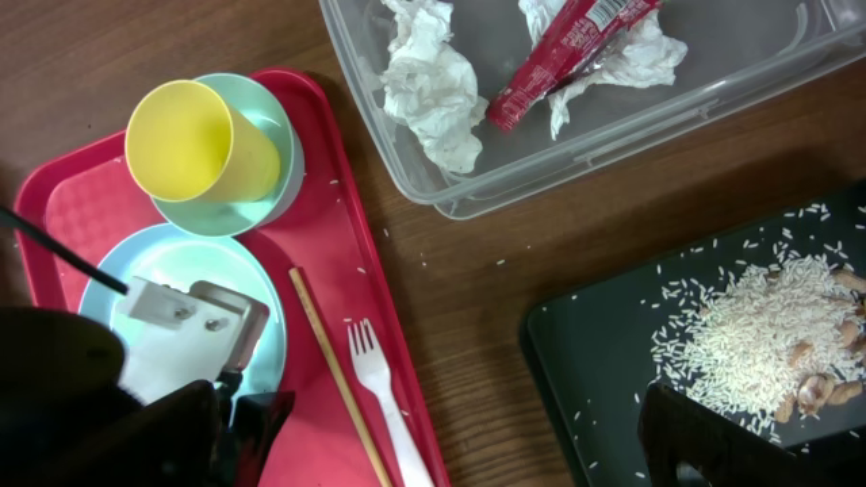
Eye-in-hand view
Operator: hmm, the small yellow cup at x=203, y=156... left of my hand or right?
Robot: Left
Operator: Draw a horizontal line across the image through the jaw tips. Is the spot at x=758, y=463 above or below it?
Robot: Below
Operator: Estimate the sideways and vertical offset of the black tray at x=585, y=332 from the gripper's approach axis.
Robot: Right 11 centimetres; down 12 centimetres
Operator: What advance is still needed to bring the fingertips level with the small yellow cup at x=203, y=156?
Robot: 24 centimetres
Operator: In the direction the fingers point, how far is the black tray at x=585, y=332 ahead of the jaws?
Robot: 19 centimetres
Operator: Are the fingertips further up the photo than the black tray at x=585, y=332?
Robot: No
